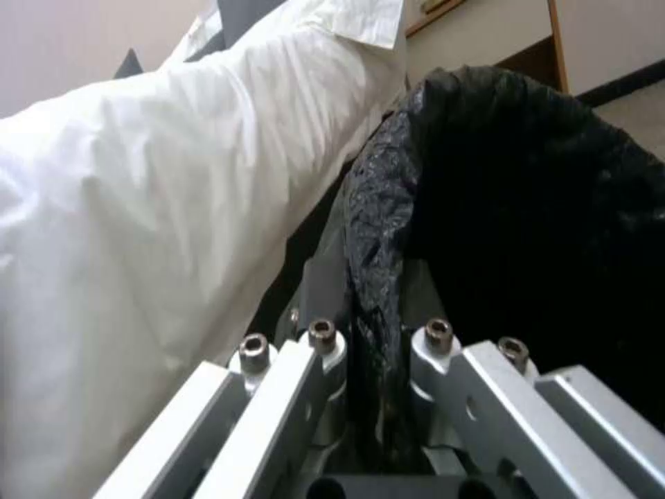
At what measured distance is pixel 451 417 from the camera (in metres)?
0.09

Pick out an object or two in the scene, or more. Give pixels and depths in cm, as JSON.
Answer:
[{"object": "bag", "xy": [374, 333], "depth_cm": 9.9}]

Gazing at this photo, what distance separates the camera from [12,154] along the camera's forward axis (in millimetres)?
270

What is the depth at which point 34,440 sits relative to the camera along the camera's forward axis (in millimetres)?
227

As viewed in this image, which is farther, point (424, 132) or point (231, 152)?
point (231, 152)

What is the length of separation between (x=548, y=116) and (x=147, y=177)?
1.143 feet

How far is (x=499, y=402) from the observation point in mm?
69

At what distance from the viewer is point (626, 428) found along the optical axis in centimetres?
6.4

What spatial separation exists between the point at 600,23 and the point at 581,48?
0.06 m

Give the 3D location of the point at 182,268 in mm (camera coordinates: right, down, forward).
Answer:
(-159, 12, 352)

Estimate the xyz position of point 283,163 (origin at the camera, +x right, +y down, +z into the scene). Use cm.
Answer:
(-7.5, -9.9, 49.6)

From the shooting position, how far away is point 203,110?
43.3cm

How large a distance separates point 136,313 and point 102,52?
5.552 feet

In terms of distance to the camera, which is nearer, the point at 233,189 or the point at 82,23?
the point at 233,189

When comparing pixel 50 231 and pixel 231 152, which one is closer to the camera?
pixel 50 231

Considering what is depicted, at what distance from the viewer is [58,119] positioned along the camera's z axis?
0.31 metres

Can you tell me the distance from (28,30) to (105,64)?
13.66 inches

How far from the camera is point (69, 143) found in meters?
0.30
